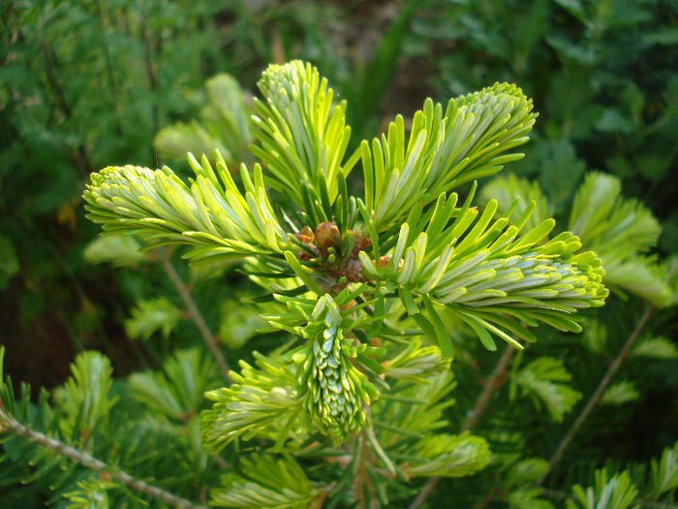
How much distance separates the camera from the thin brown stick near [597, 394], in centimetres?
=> 22.3 centimetres
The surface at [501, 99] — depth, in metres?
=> 0.139 metres
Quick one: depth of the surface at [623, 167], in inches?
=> 12.0 inches
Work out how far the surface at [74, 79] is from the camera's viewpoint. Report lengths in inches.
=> 12.2 inches
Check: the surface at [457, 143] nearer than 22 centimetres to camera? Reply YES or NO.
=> YES
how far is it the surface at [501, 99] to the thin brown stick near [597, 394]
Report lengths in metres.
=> 0.130 metres
